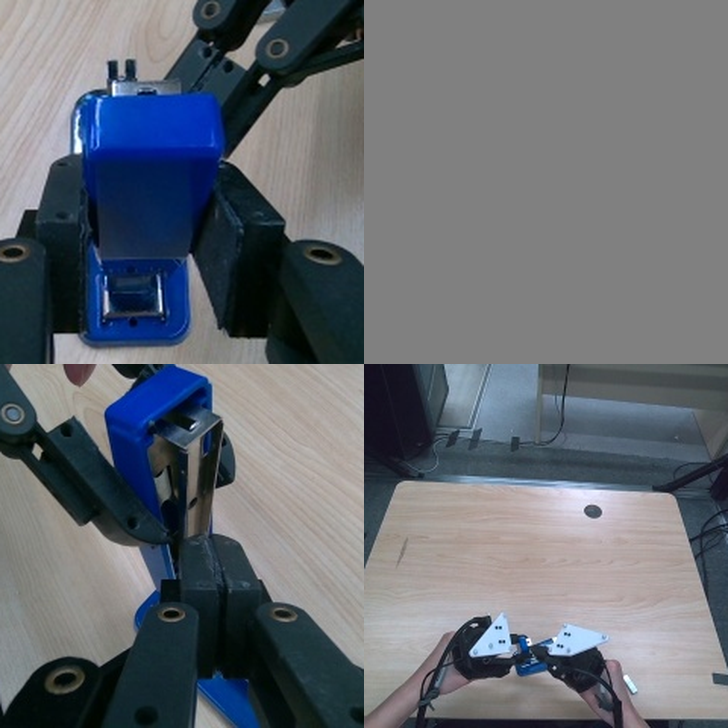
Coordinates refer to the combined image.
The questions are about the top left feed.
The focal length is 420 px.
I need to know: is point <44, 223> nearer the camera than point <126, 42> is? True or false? True.
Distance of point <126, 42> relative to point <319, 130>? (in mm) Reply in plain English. I get 128 millimeters.
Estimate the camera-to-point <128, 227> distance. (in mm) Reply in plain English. That's 82 millimeters.
